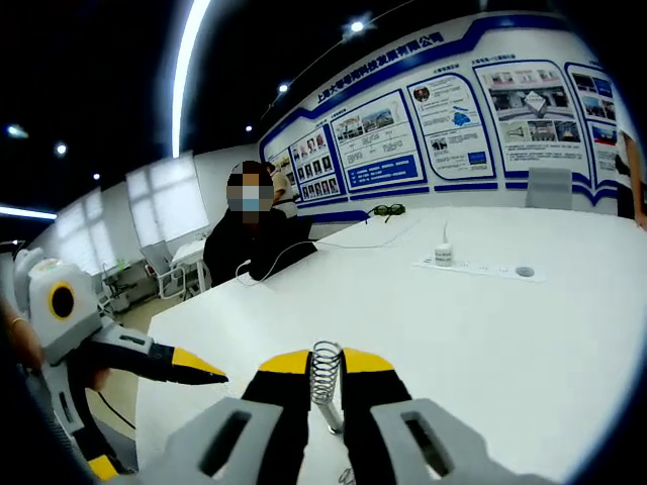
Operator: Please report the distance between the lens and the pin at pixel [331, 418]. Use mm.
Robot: roughly 127 millimeters
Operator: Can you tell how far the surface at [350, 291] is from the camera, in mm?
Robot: roughly 390 millimeters
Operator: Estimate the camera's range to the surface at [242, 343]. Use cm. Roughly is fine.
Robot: roughly 30 centimeters
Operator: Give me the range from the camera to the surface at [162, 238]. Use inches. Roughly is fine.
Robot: roughly 132 inches
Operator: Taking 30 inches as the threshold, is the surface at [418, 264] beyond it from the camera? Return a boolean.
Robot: false
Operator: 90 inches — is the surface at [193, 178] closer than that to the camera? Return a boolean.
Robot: false
